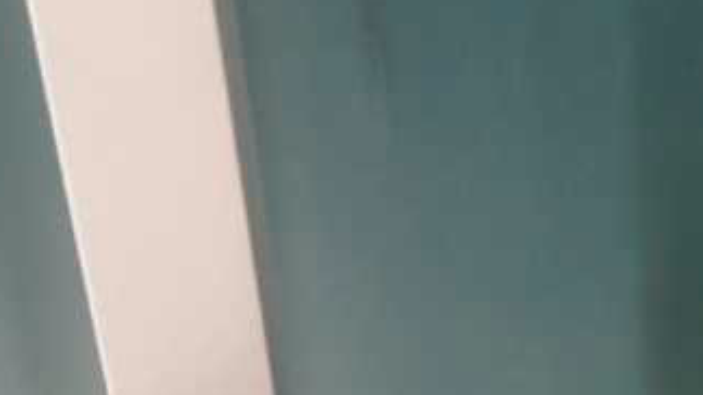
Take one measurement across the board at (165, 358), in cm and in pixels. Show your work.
Actual size ~ 1.4 cm
Edges: (103, 371), (265, 339)
Apparent size = sqrt((265 - 103)**2 + (371 - 339)**2) = 165 px
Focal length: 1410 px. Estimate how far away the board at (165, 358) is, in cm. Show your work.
Distance from the camera = focal length * actual size / apparent size = 1410 * 1.4 / 165 = 12.0 cm
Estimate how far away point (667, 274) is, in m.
0.469
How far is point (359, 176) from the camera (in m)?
0.467
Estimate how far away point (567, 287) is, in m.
0.474
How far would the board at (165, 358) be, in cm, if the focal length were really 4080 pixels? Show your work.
Distance from the camera = focal length * actual size / apparent size = 4080 * 1.4 / 165 = 34.6 cm
